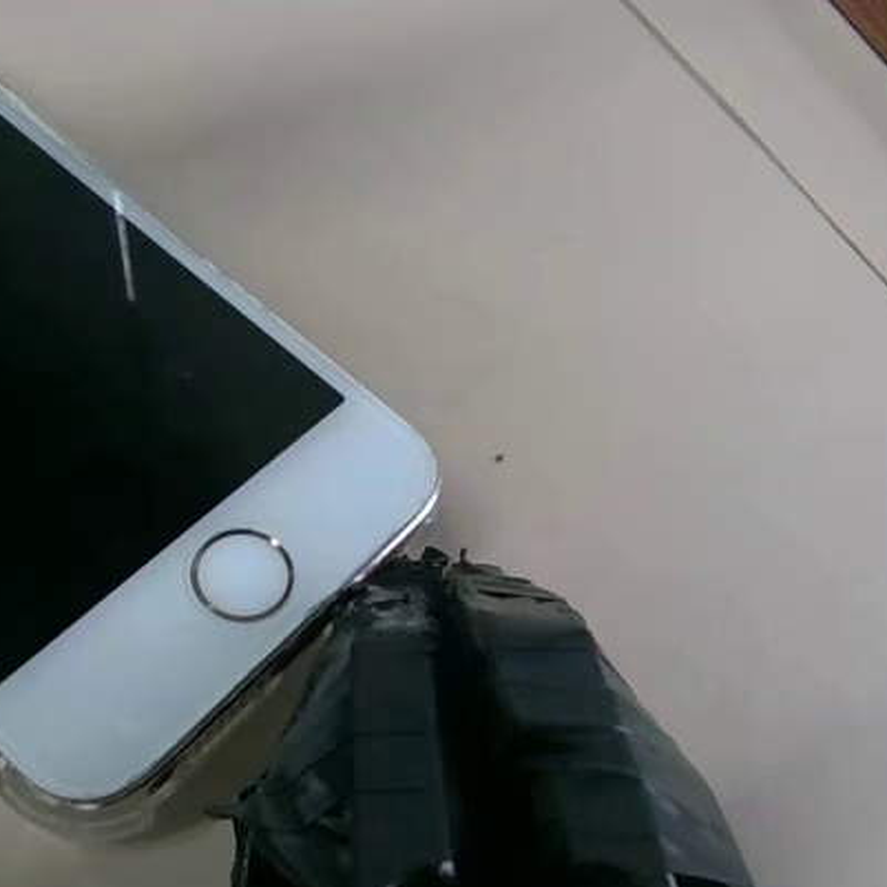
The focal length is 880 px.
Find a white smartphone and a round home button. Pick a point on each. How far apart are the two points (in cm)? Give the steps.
White smartphone: at (136, 525), depth ~ 9.5 cm
Round home button: at (244, 574), depth ~ 9.5 cm
Offset across the image ~ 1.3 cm
Depth offset = 9.5 - 9.5 = 0.0 cm
Straight-line distance = sqrt(offset across the image**2 + depth offset**2) = sqrt(1.3**2 + 0.0**2) = 1.3 cm
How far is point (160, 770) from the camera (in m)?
0.086
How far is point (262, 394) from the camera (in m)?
0.105
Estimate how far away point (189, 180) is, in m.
0.128
